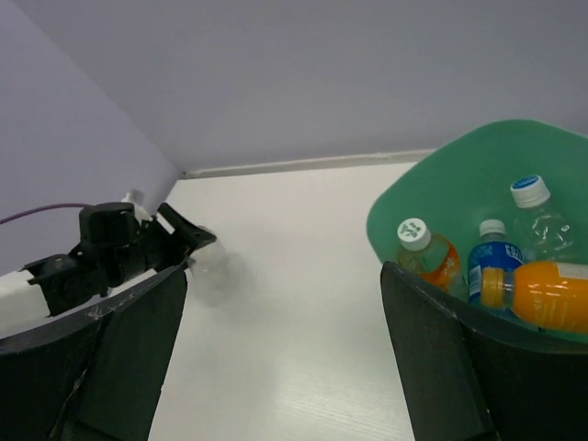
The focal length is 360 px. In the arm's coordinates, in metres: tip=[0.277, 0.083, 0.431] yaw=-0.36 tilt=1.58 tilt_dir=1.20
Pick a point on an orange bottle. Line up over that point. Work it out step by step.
Orange bottle: pixel (542, 294)
Spot straight below the gripper: below the image
Gap right in the image ≈ 0.140 m
Gap up in the image ≈ 0.077 m
Image right, in the arm's axes = (cos(yaw), sin(yaw)) = (cos(-0.36), sin(-0.36)) = (0.936, -0.352)
Image up, in the arm's axes = (-sin(yaw), cos(yaw)) = (0.352, 0.936)
Move = gap right × image right + gap up × image up = 0.140 × (0.936, -0.352) + 0.077 × (0.352, 0.936) = (0.158, 0.023) m
New position = tip + move = (0.277, 0.083) + (0.158, 0.023) = (0.435, 0.106) m
Distance to move = √(0.158² + 0.023²) = 0.160 m
Lined up to begin with (within 0.02 m)? 0.160 ≥ 0.02, so no
